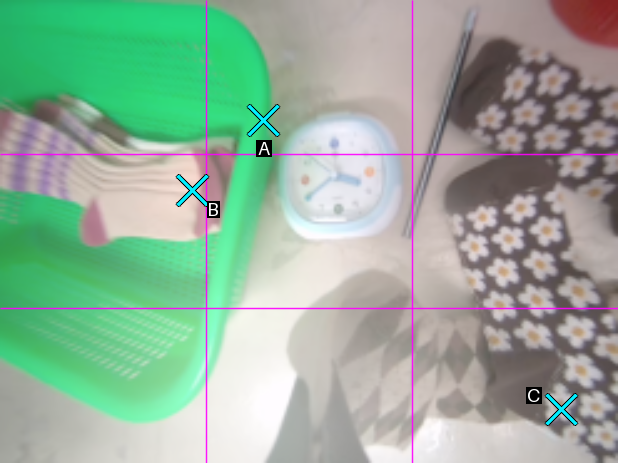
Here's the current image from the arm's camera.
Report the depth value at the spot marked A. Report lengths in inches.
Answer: 6.6 inches
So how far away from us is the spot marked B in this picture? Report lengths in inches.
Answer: 9.9 inches
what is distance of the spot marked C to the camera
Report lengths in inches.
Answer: 7.2 inches
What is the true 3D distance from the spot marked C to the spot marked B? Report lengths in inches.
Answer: 13.3 inches
